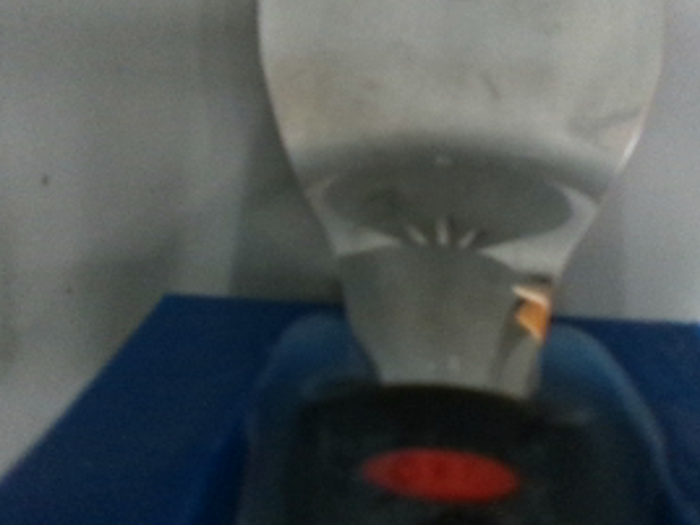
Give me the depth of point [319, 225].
8.6cm
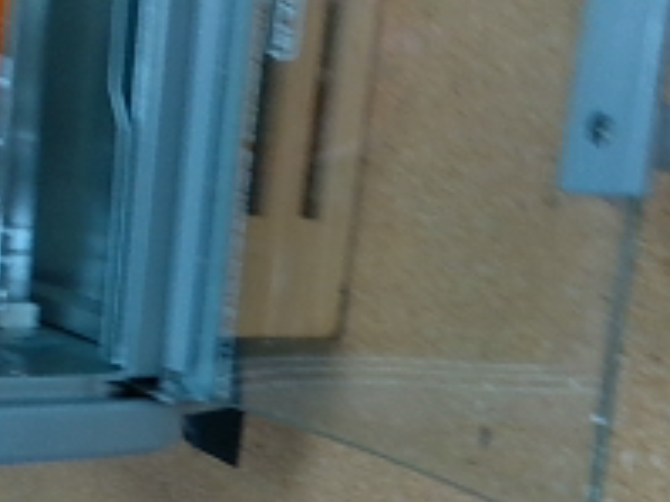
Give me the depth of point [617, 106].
21.6cm
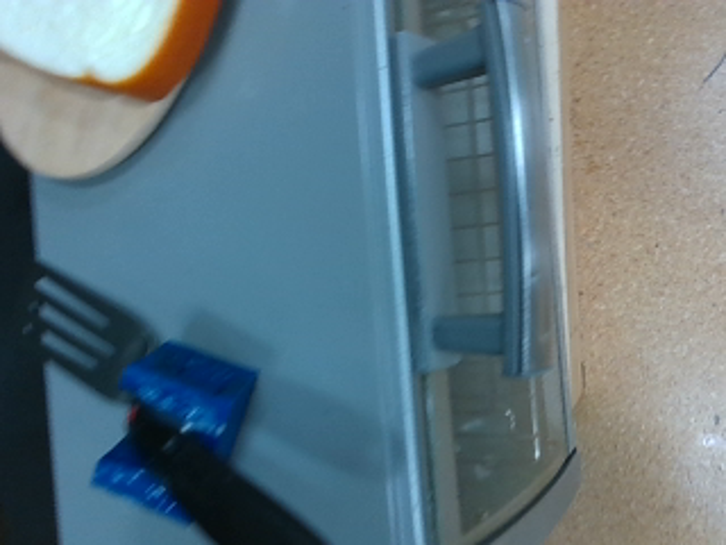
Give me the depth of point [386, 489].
26.8cm
